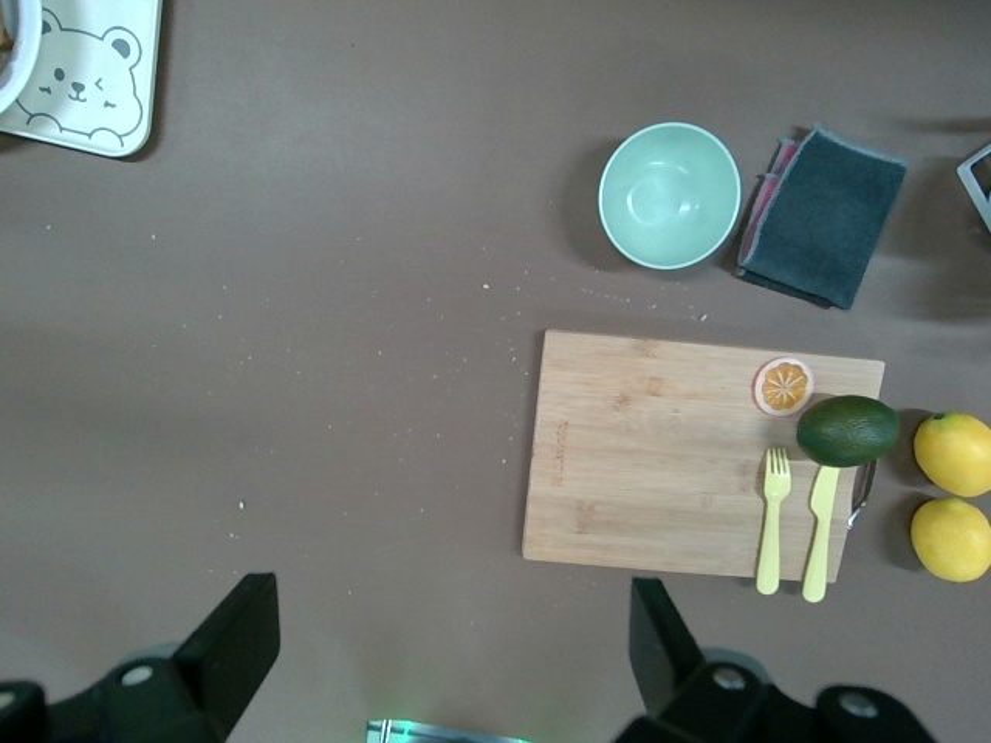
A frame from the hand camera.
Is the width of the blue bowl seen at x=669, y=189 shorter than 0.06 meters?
No

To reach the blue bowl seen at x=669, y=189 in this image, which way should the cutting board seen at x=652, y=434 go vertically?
Up

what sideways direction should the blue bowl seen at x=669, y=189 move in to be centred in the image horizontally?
Left

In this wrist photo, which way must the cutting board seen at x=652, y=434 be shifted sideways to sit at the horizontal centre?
Left

